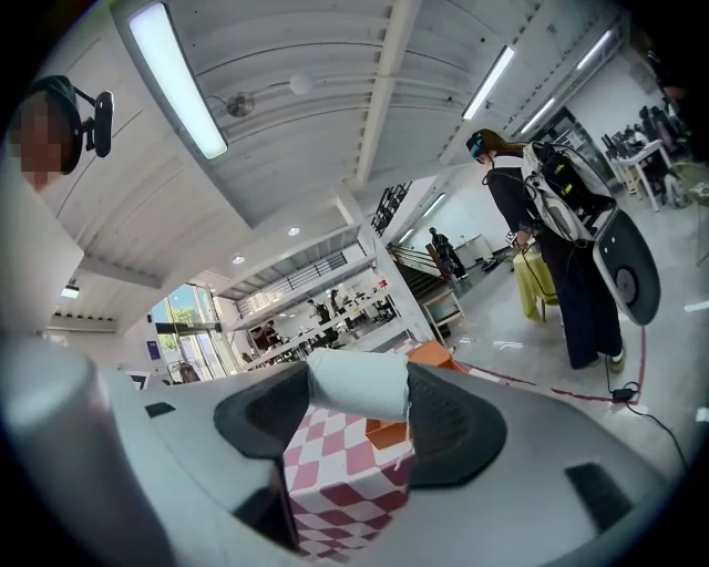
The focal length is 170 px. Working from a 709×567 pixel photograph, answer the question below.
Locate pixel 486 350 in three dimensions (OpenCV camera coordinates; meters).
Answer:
(1.337, 0.710, 1.397)

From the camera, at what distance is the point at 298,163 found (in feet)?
5.861

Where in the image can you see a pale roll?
(357,384)

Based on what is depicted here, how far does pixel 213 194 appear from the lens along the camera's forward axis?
4.298 ft

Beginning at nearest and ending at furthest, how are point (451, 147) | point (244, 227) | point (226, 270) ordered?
1. point (244, 227)
2. point (451, 147)
3. point (226, 270)

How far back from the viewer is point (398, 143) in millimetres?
2172

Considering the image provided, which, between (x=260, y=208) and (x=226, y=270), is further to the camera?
(x=226, y=270)

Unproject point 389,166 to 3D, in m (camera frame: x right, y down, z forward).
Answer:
(0.585, -2.103, 2.665)

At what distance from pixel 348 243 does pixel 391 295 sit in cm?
95.0

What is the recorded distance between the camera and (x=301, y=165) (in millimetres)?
1848

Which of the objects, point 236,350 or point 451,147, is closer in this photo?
point 451,147

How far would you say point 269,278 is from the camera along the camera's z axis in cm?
199.5

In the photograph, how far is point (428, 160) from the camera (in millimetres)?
2894

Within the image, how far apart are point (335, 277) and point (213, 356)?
256.99 inches

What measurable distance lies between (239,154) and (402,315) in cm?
272.2

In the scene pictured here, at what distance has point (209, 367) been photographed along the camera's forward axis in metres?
4.294

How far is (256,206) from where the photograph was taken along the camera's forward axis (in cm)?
205.2

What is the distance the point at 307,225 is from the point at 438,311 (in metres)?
6.558
